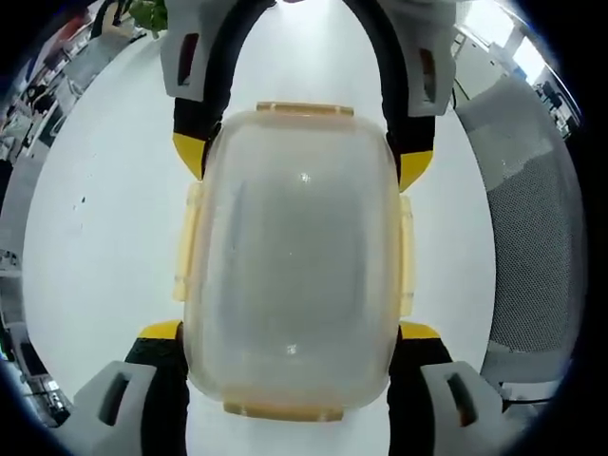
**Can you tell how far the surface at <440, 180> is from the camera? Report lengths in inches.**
The camera is 6.9in from the surface at <440, 180>.

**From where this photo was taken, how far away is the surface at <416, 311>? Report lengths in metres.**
That's 0.145m.

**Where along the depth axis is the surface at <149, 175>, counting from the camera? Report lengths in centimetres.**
Roughly 18.1cm from the viewpoint.

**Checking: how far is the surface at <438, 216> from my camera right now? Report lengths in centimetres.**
I'd say 16.5cm.

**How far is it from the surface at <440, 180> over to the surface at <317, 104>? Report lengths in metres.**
Around 0.161m, point to point.

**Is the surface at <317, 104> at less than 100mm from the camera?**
no

